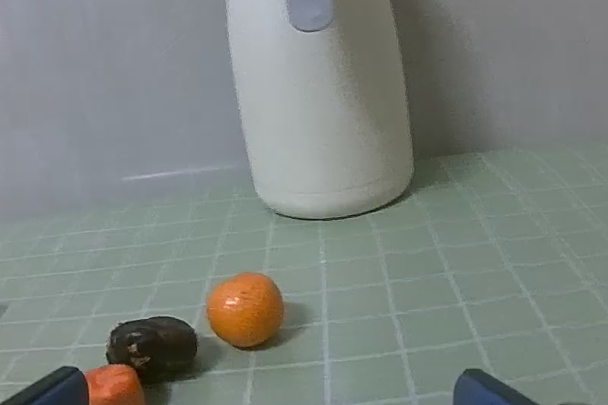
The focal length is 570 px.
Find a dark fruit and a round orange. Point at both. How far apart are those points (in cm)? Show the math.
Dark fruit: at (157, 346), depth ≈ 25.1 cm
Round orange: at (246, 308), depth ≈ 26.7 cm
Difference across the image ≈ 4.3 cm
Depth difference = 26.7 - 25.1 = 1.6 cm
Distance = sqrt(difference across the image^2 + depth difference^2) = sqrt(4.3^2 + 1.6^2) = 4.6 cm
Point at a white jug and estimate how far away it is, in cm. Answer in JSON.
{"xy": [317, 68], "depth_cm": 35.9}
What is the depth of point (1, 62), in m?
0.508
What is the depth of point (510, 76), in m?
0.467
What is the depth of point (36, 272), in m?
0.413
